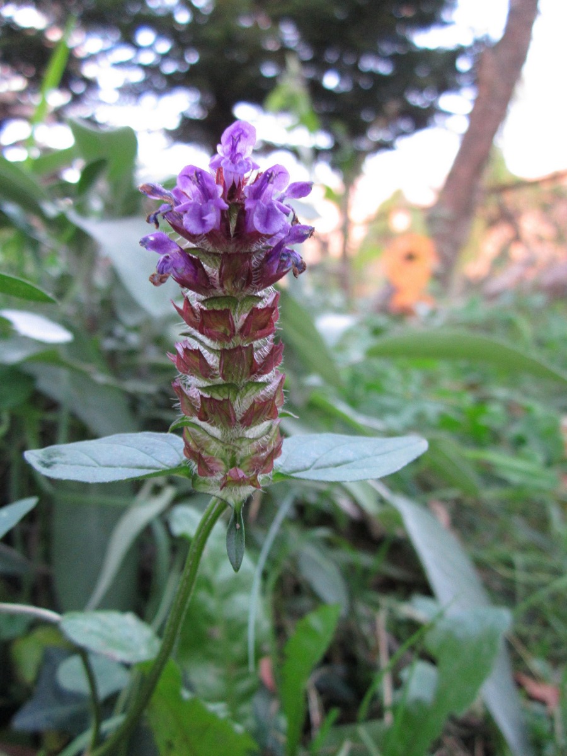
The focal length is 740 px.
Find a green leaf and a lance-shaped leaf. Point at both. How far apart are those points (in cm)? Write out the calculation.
Green leaf: pixel (220, 624), depth ~ 14.7 cm
Lance-shaped leaf: pixel (110, 458), depth ~ 9.5 cm
Offset across the image ~ 4.0 cm
Depth offset = 14.7 - 9.5 = 5.2 cm
Distance = sqrt(offset across the image**2 + depth offset**2) = sqrt(4.0**2 + 5.2**2) = 6.6 cm
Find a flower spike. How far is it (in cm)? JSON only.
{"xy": [227, 309], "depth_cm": 9.4}
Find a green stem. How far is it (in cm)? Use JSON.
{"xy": [93, 698], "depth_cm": 12.1}
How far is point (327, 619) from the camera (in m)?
0.147
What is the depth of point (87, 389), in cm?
18.0
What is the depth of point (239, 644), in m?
0.146
